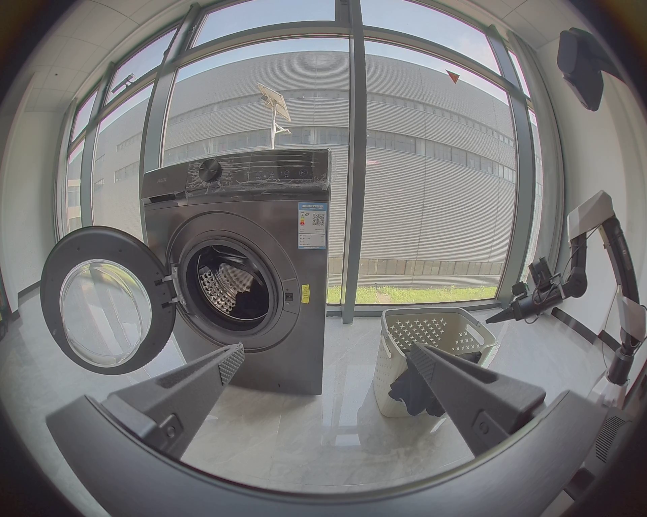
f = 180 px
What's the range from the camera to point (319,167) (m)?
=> 0.365 meters
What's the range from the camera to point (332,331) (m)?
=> 1.011 meters
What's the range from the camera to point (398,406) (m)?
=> 0.454 meters
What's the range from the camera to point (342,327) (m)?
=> 1.051 meters
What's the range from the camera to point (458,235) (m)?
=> 1.060 meters
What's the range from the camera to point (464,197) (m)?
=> 0.981 meters
